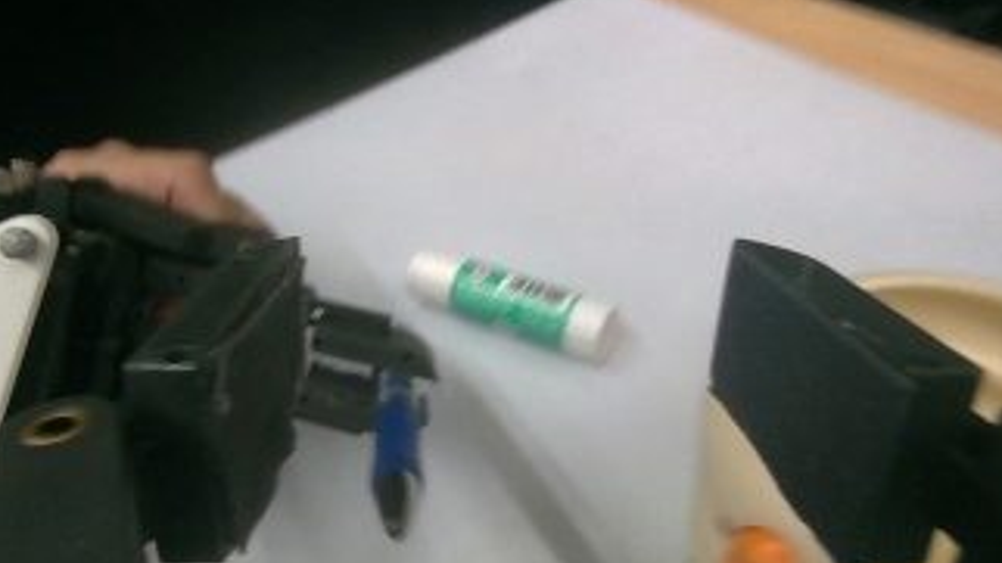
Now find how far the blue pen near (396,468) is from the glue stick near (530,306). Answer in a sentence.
The blue pen near (396,468) lies at a distance from the glue stick near (530,306) of about 0.114 metres.

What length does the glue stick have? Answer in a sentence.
The estimate for the length of the glue stick is 0.098 metres.

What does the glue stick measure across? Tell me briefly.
Edge to edge, the glue stick spans 0.024 metres.

